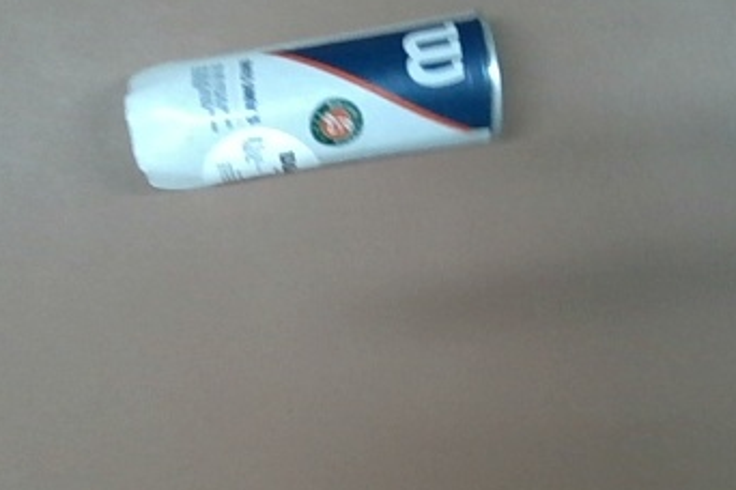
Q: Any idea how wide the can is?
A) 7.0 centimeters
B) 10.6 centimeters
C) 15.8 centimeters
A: A)
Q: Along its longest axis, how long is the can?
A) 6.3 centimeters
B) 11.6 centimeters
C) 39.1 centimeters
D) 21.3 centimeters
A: D)
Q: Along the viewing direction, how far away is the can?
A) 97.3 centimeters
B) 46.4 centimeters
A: B)
